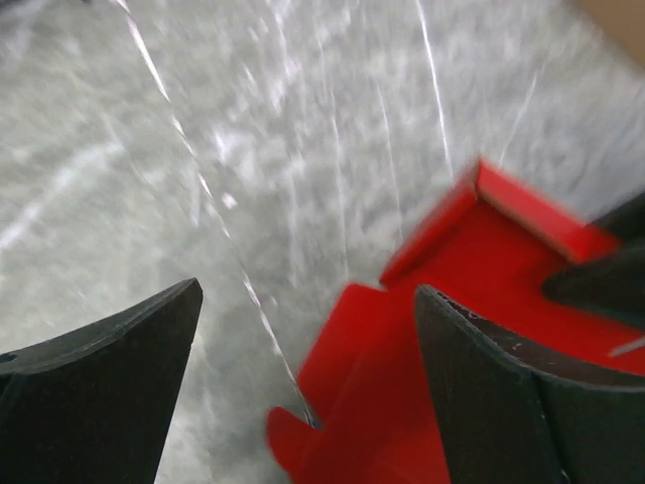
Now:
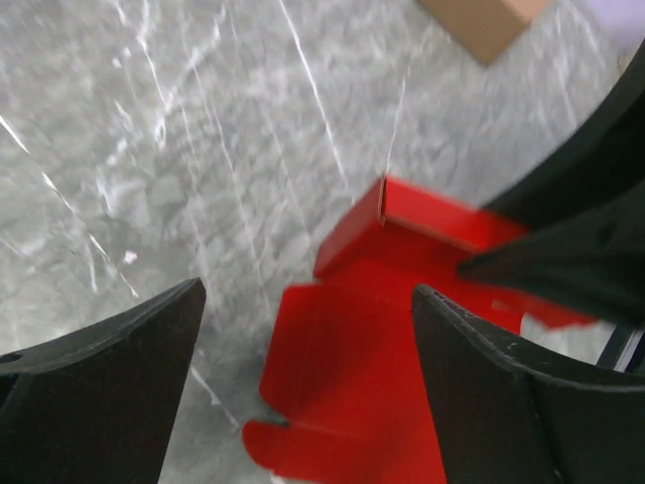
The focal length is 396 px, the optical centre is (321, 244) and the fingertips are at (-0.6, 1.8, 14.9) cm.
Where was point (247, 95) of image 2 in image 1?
[365, 75]
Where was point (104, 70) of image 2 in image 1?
[243, 41]
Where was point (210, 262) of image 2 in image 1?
[299, 222]
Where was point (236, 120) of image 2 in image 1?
[350, 97]
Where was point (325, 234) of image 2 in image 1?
[418, 217]
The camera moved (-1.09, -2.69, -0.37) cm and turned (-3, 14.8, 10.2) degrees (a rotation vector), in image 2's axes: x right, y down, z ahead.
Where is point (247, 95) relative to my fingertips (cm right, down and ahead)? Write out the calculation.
Match in image 1: (365, 75)
Lens distortion: small
With the camera's turn undone = (365, 75) rotated by (3, -14.8, -10.2) degrees = (228, 51)
Shift in y = 51 − 95 = -44 px
Pixels from centre = 51 − 244 = -193 px
Depth = (focal length × move down − pixels from centre × move ahead) ÷ shift = (396 × (-2.69) − (-193) × (-0.37)) ÷ (-44) = (-1065.24 − 71.41) ÷ (-44) = -1136.65 ÷ (-44) = 25.8 cm
Right of the camera = (x − centre x) × depth ÷ focal length = (247 − 321) × 25.8 ÷ 396 = -4.8 cm
Down from the camera = (y − centre y) × depth ÷ focal length = (95 − 244) × 25.8 ÷ 396 = -9.7 cm
Offset = (right, down, depth) − fingertips = (-4.8, -9.7, 25.8) − (-0.6, 1.8, 14.9) = (-4.2, -11.5, 10.9) cm
Would the fingertips close on that exact spot? no
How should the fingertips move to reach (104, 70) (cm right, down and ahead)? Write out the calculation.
Match in image 1: (243, 41)
Lens distortion: small
With the camera's turn undone = (243, 41) rotated by (3, -14.8, -10.2) degrees = (81, 20)
Shift in y = 20 − 70 = -50 px
Pixels from centre = 20 − 244 = -224 px
Depth = (focal length × move down − pixels from centre × move ahead) ÷ shift = (396 × (-2.69) − (-224) × (-0.37)) ÷ (-50) = (-1065.24 − 82.88) ÷ (-50) = -1148.12 ÷ (-50) = 23.0 cm
Right of the camera ≈ -12.8 cm
Down from the camera ≈ -10.3 cm
Offset = (right, down, depth) − fingertips = (-12.8, -10.3, 23.0) − (-0.6, 1.8, 14.9) = (-12.2, -12.1, 8.1) cm
Would the fingertips close on that exact spot? no
